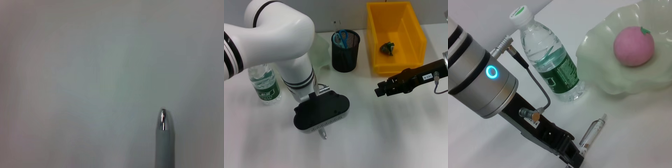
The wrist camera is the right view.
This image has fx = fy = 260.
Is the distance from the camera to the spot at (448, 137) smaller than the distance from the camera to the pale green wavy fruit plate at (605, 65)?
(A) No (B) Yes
(A) No
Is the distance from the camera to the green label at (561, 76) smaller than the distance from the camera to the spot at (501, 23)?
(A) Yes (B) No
(A) Yes
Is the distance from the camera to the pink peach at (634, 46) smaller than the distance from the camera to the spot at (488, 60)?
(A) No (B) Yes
(A) No
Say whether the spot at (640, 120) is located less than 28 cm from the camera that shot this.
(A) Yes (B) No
(B) No
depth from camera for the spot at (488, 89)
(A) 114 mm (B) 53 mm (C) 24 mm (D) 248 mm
(D) 248 mm
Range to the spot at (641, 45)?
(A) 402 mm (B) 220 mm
(A) 402 mm
